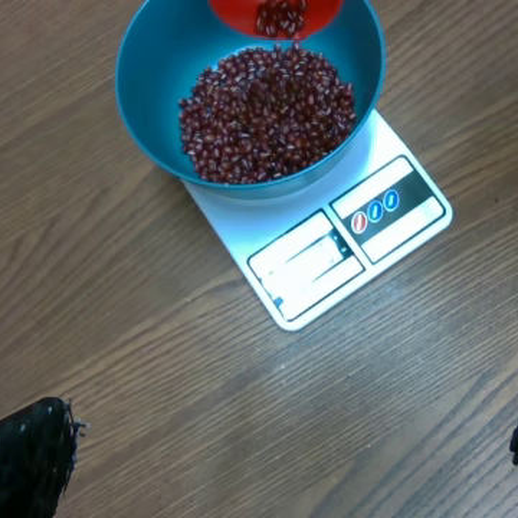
The blue bowl near (179, 41) is located 31.7 centimeters from the end effector's fingertips.
In the gripper's forward direction, the gap from the tips to the white scale near (314, 239) measures 24.3 centimeters.
The left-right offset of the white scale near (314, 239) with respect to the end effector is 1.0 centimeters to the right.
